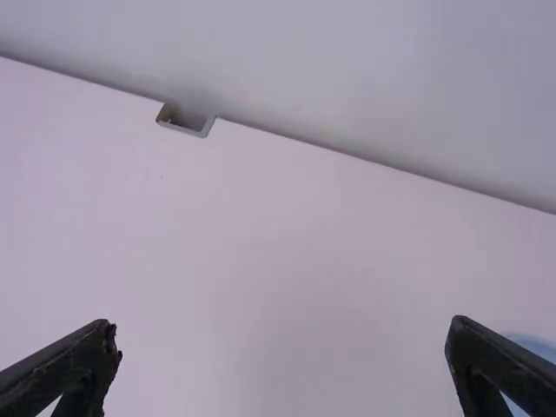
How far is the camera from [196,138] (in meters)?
0.390

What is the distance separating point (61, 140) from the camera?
15.04 inches

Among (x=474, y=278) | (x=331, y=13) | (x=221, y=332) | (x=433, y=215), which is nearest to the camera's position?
(x=331, y=13)

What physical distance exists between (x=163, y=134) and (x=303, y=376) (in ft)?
0.968

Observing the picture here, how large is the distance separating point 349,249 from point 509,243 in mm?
169

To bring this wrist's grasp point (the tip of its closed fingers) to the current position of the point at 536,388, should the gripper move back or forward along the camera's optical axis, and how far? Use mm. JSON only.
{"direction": "back", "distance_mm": 32}

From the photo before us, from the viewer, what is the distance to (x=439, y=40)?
0.265 meters

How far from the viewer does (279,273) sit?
0.331 metres

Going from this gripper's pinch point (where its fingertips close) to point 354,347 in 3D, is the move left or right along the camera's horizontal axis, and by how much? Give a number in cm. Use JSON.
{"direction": "right", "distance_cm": 6.7}

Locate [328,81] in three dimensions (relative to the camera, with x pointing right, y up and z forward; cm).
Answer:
(4.9, 12.9, 33.5)

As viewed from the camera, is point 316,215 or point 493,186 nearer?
point 316,215

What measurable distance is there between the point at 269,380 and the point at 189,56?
33.2 cm

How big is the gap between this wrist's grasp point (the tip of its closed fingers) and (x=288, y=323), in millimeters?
228

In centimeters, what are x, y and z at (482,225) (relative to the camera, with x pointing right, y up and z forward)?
(21.6, -1.4, 35.9)

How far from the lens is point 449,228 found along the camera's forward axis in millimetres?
356

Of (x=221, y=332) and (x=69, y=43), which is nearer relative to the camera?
(x=221, y=332)

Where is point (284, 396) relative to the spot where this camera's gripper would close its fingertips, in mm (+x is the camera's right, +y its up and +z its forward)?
(4, -122, 194)

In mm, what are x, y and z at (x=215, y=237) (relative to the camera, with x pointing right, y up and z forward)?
(-64, -25, 343)

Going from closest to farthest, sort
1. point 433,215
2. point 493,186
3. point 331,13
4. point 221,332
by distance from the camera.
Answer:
1. point 331,13
2. point 221,332
3. point 433,215
4. point 493,186

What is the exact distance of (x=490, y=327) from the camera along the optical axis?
0.317 m

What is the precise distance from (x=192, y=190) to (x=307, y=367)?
0.681ft

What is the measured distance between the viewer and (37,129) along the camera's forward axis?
0.387 m

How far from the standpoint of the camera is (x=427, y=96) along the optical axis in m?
0.314

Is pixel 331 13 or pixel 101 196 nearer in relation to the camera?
pixel 331 13

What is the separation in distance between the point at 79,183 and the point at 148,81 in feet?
0.502

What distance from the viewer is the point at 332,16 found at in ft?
0.902

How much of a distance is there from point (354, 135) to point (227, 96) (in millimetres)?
154
